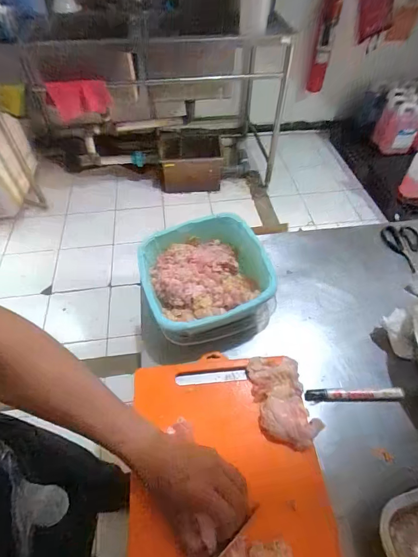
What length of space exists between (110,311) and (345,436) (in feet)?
4.559

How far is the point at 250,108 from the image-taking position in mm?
2044

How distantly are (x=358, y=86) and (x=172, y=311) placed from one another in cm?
227.0

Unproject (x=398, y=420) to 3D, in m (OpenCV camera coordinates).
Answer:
(0.269, 0.203, 0.451)

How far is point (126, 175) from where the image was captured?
208.3cm

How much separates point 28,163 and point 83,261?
0.644 meters

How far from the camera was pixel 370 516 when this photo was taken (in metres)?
0.395

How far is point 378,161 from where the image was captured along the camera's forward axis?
2132 mm

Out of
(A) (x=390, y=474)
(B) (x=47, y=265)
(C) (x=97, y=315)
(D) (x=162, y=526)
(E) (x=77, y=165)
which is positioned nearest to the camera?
(D) (x=162, y=526)

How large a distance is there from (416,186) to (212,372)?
186.8 centimetres

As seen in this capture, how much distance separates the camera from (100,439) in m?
0.355

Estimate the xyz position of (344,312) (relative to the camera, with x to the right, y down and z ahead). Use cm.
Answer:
(24.2, 6.1, 56.5)

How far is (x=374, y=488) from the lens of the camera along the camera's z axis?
410 mm

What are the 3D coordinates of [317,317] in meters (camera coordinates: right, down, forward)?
(0.191, 0.068, 0.561)

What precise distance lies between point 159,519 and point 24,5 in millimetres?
1880

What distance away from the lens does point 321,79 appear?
2.031 metres

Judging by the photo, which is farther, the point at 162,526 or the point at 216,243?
the point at 216,243

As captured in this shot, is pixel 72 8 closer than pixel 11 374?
No

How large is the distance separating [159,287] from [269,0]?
1.688m

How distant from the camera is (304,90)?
208.4 cm

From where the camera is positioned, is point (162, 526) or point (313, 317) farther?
point (313, 317)

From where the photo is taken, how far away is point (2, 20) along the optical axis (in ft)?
4.742

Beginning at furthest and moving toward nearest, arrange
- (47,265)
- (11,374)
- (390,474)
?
(47,265) → (390,474) → (11,374)
